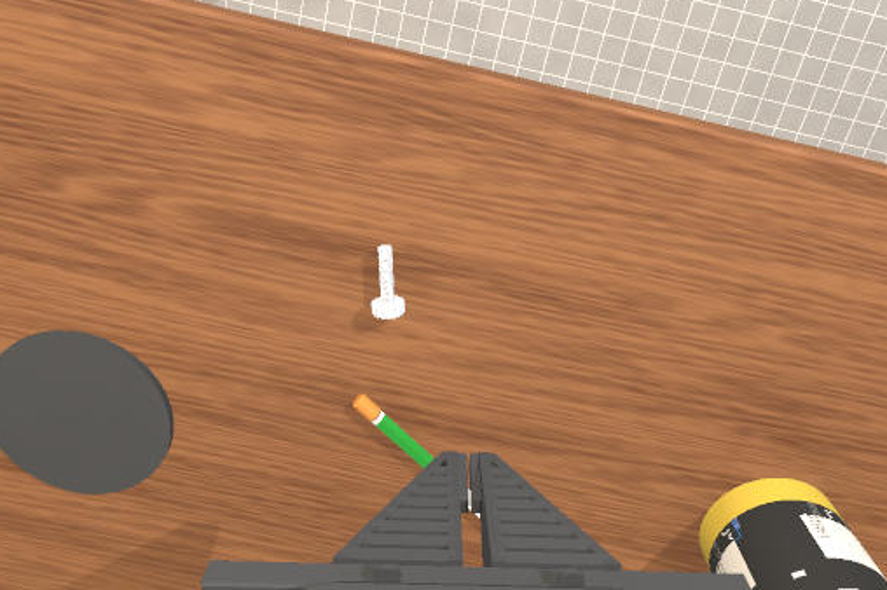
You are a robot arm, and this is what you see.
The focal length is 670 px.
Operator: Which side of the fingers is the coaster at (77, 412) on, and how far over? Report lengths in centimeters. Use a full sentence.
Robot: The left/right gap between the gripper fingers and the coaster at (77, 412) measures 17.8 centimeters to the left.
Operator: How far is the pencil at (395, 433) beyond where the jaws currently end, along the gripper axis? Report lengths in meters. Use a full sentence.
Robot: The along-axis distance from the fingertips to the pencil at (395, 433) works out to 0.118 meters.
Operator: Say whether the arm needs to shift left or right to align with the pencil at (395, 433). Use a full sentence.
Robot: For alignment with the pencil at (395, 433), the direction of travel is left.
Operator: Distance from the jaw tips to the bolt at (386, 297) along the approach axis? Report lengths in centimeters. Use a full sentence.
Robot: In the pointing direction, the distance still to close between the jaws and the bolt at (386, 297) is 11.6 centimeters.
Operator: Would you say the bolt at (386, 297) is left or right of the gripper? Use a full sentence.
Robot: With the gripper as reference, the bolt at (386, 297) sits to the left.
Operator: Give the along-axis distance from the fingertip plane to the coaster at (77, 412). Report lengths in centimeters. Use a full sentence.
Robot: The axial distance from the jaws to the coaster at (77, 412) is 12.6 centimeters.
